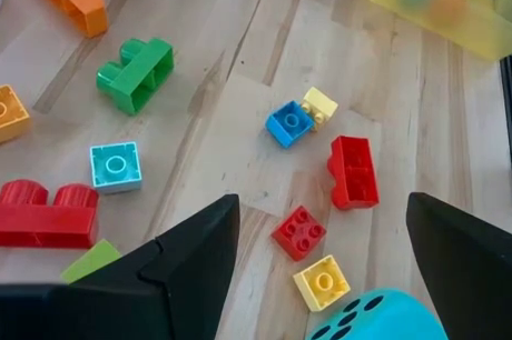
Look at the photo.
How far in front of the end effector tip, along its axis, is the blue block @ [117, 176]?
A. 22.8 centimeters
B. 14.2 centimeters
B
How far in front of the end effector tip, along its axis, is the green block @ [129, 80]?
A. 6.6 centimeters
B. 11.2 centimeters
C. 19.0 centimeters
C
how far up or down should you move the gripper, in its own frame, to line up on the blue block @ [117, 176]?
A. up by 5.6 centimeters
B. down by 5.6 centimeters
B
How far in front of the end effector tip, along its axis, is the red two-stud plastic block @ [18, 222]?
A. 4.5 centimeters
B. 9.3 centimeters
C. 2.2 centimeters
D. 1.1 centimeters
B
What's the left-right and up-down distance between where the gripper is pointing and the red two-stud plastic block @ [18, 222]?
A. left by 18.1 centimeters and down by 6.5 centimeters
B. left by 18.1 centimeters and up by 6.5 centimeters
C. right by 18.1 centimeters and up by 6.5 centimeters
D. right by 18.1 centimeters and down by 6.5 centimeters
A
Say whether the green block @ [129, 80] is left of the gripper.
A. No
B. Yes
B
